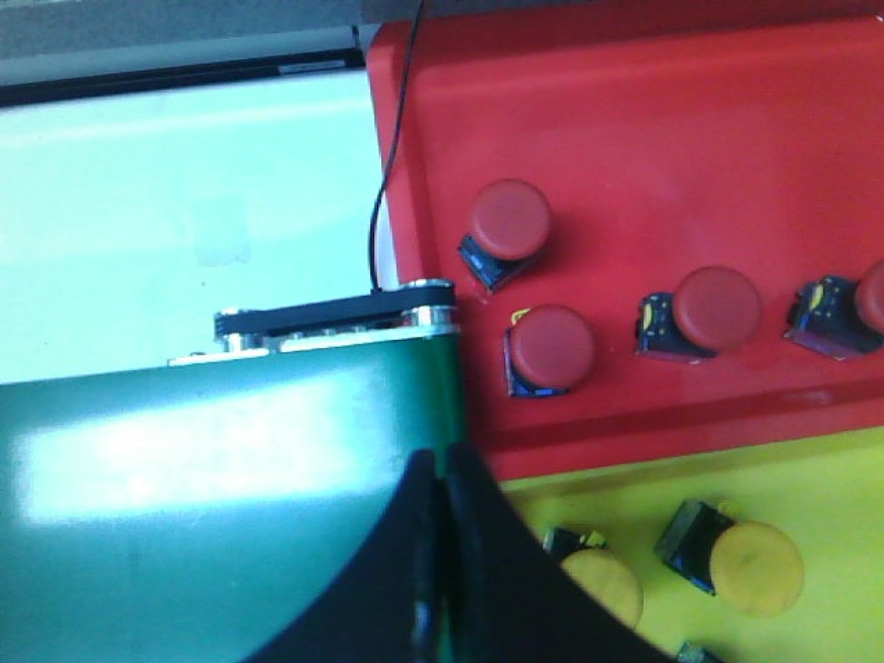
Could the gripper sweep through the whole left half of the photo and hit the yellow button @ (756, 567)?
no
Cropping away the lower part of the picture bit by bit, which of the yellow button @ (756, 567) or the red button @ (716, 303) is the last to remain?
the red button
